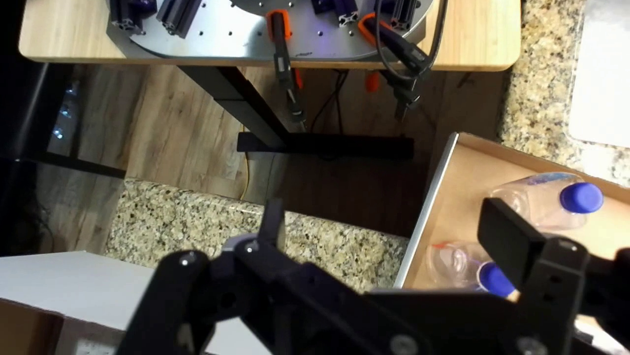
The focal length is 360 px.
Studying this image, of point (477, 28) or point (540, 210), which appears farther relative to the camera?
point (477, 28)

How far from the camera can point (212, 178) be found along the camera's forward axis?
1.465 m

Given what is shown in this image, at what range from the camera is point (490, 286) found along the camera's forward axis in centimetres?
34.8

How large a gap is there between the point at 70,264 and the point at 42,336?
12.6cm

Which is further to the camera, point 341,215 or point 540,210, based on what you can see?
point 341,215

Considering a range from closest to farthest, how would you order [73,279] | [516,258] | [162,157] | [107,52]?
[516,258], [73,279], [107,52], [162,157]

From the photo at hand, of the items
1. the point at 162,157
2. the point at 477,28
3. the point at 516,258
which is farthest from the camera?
the point at 162,157

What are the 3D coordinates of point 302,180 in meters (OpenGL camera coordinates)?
(-0.058, -0.010, -1.428)

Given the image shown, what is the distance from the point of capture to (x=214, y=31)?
0.481m

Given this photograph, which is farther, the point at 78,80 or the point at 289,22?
the point at 78,80

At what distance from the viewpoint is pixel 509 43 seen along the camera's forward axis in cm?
45.4

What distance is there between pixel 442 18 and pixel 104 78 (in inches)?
61.88

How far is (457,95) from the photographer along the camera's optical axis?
3.697ft

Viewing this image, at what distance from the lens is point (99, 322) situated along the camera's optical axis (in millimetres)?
303

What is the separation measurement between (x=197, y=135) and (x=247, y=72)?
336mm

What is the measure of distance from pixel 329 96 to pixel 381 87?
8.30 inches

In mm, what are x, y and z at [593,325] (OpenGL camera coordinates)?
(371, -198, -485)

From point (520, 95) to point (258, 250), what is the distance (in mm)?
561

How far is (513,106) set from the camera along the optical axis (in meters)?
0.546

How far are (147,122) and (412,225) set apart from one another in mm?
1162

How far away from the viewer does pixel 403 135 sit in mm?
1398

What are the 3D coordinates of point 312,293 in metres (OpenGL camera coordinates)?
(-0.001, -0.028, -0.087)

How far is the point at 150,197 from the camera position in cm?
58.0
